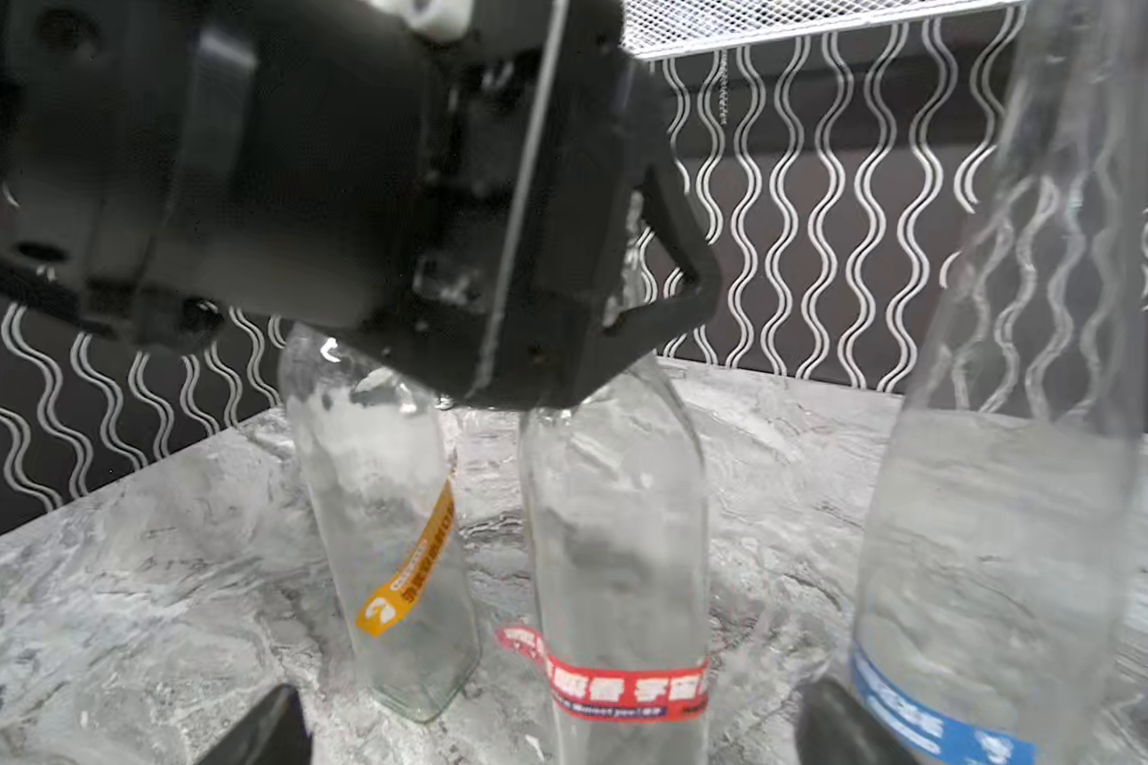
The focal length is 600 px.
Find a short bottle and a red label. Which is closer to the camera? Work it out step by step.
Short bottle: at (387, 524), depth ≈ 27.9 cm
Red label: at (621, 688), depth ≈ 18.3 cm
Comparison: 18.3 < 27.9
Answer: red label
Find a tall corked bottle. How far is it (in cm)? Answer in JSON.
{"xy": [1025, 457], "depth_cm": 16.9}
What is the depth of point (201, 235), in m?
0.085
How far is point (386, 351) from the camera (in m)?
0.115
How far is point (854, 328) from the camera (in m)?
0.636
